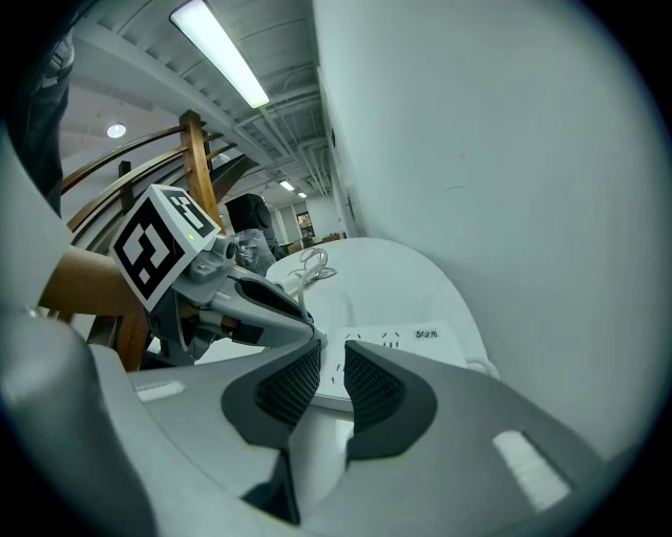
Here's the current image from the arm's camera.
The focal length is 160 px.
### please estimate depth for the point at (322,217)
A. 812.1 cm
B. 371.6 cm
B. 371.6 cm

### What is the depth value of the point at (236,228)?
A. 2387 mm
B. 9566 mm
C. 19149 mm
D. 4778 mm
A. 2387 mm

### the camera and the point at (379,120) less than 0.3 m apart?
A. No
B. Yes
A. No

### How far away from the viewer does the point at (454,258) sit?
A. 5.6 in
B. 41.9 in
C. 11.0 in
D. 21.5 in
C. 11.0 in

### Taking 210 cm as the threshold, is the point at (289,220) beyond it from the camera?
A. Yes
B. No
A. Yes

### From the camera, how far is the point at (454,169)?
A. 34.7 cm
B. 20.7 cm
B. 20.7 cm

